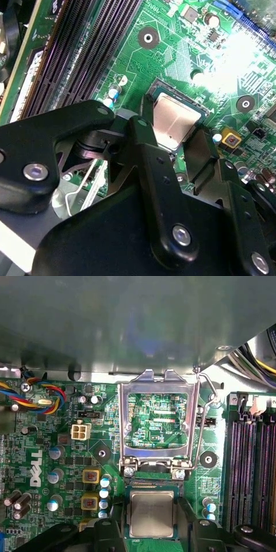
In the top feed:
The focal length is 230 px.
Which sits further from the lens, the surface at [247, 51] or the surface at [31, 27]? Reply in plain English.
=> Looks like the surface at [247, 51].
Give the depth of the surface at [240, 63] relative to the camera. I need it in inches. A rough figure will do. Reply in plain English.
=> It's about 5 inches away.
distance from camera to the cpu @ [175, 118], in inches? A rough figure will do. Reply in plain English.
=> Depth: 6 inches.
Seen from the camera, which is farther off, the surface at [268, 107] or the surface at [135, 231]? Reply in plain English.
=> That would be the surface at [268, 107].
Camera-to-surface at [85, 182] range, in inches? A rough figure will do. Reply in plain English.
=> The depth is 7 inches.
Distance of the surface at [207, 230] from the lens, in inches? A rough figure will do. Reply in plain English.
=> The surface at [207, 230] sits about 3 inches away.
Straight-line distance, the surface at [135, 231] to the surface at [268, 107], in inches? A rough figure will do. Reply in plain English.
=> approx 5 inches
